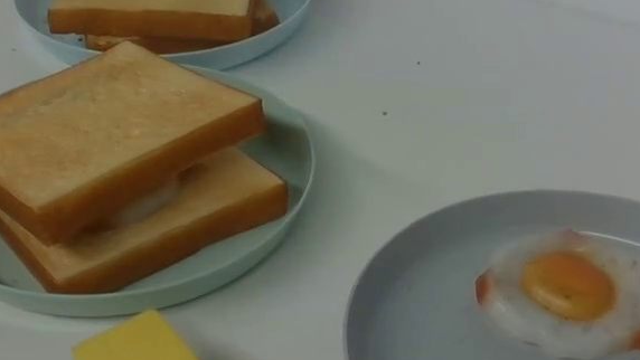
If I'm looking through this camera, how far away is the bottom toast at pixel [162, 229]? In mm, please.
451 mm
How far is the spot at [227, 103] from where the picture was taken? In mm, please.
465 mm
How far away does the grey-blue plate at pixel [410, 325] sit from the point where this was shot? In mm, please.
425 mm
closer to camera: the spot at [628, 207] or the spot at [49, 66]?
The spot at [628, 207]
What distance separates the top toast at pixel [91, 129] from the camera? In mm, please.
465 mm
